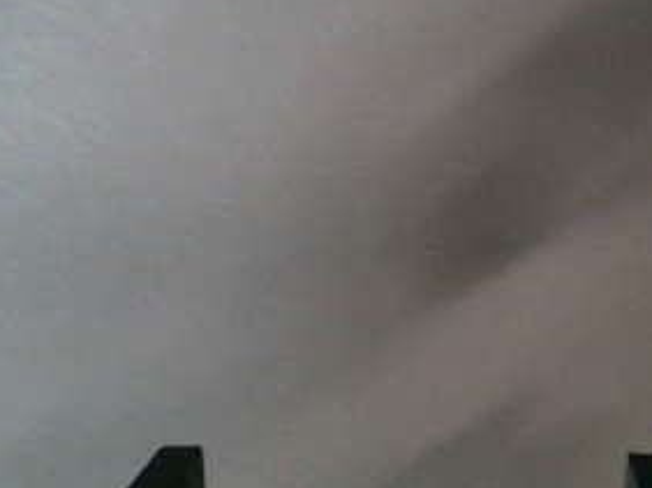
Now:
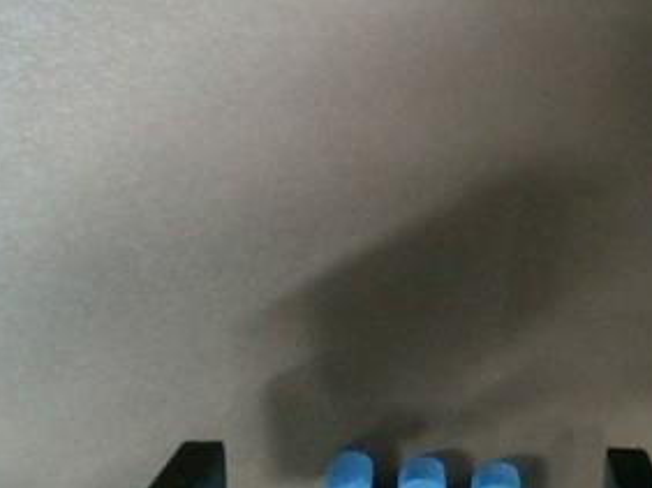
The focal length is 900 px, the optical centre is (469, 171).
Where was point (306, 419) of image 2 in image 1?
out of view
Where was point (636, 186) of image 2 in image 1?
out of view
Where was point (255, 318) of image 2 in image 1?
[645, 356]
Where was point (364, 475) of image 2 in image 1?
out of view
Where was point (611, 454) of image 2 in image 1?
on the gripper
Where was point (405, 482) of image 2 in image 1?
out of view
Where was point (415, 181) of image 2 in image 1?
out of view
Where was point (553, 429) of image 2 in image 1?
out of view
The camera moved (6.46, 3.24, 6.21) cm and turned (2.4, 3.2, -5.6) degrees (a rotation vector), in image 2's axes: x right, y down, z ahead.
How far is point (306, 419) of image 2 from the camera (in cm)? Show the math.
Same point in image 1: out of view, so can't triangulate
Depth by eye ≈ 16.6 cm
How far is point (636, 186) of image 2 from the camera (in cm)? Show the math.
Same point in image 1: out of view, so can't triangulate
Depth by eye ≈ 15.7 cm
